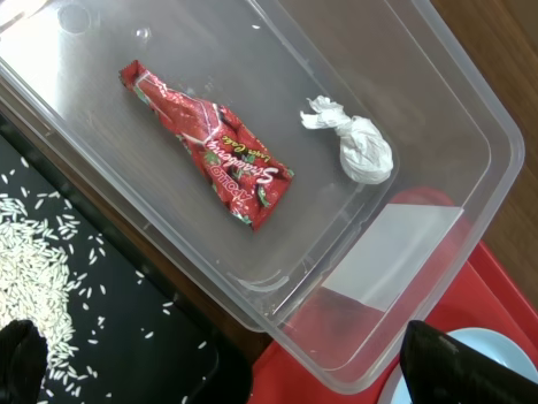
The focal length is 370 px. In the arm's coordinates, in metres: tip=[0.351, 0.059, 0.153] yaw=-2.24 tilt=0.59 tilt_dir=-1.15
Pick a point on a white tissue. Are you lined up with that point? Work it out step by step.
White tissue: at (367, 162)
Spot straight below the gripper: (150, 273)
Gap right in the image ≈ 0.150 m
Gap up in the image ≈ 0.078 m
Image right, in the arm's axes = (cos(yaw), sin(yaw)) = (cos(-2.24), sin(-2.24)) = (-0.620, -0.784)
Image up, in the arm's axes = (-sin(yaw), cos(yaw)) = (0.784, -0.620)
Move = gap right * image right + gap up * image up = 0.150 * (-0.620, -0.784) + 0.078 * (0.784, -0.620) = (-0.032, -0.166) m
Target = tip + move = (0.351, 0.059) + (-0.032, -0.166) = (0.319, -0.107) m
Length of the move = sqrt((-0.032)^2 + (-0.166)^2) = 0.169 m
Lined up (within 0.02 m)? 0.169 >= 0.02, so no
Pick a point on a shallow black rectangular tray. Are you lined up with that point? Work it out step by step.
Shallow black rectangular tray: at (166, 372)
Spot straight below the gripper: (150, 273)
Gap right in the image ≈ 0.012 m
Gap up in the image ≈ -0.067 m
Image right, in the arm's axes = (cos(yaw), sin(yaw)) = (cos(-2.24), sin(-2.24)) = (-0.620, -0.784)
Image up, in the arm's axes = (-sin(yaw), cos(yaw)) = (0.784, -0.620)
Move = gap right * image right + gap up * image up = 0.012 * (-0.620, -0.784) + (-0.067) * (0.784, -0.620) = (-0.060, 0.032) m
Target = tip + move = (0.351, 0.059) + (-0.060, 0.032) = (0.291, 0.091) m
Length of the move = sqrt((-0.060)^2 + 0.032^2) = 0.068 m
Lined up (within 0.02 m)? 0.068 >= 0.02, so no
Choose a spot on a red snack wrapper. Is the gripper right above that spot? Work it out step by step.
Red snack wrapper: at (250, 177)
Spot straight below the gripper: (150, 273)
Gap right in the image ≈ 0.066 m
Gap up in the image ≈ 0.065 m
Image right, in the arm's axes = (cos(yaw), sin(yaw)) = (cos(-2.24), sin(-2.24)) = (-0.620, -0.784)
Image up, in the arm's axes = (-sin(yaw), cos(yaw)) = (0.784, -0.620)
Move = gap right * image right + gap up * image up = 0.066 * (-0.620, -0.784) + 0.065 * (0.784, -0.620) = (0.010, -0.092) m
Target = tip + move = (0.351, 0.059) + (0.010, -0.092) = (0.361, -0.033) m
Length of the move = sqrt(0.010^2 + (-0.092)^2) = 0.093 m
Lined up (within 0.02 m)? 0.093 >= 0.02, so no
